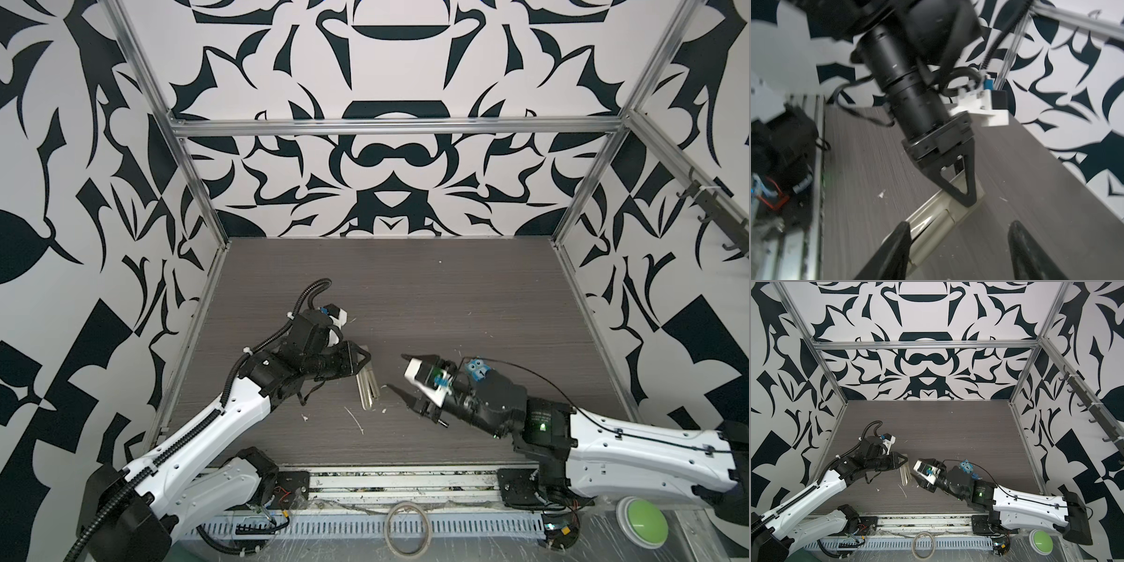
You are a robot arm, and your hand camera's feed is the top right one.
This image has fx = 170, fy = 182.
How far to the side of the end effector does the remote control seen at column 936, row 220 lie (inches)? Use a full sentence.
The lateral offset of the remote control seen at column 936, row 220 from the gripper fingertips is 1 inch left.
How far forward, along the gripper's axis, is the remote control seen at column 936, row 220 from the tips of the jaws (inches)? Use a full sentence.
Counting only the direction the gripper points, the remote control seen at column 936, row 220 is ahead of the jaw tips by 3 inches.
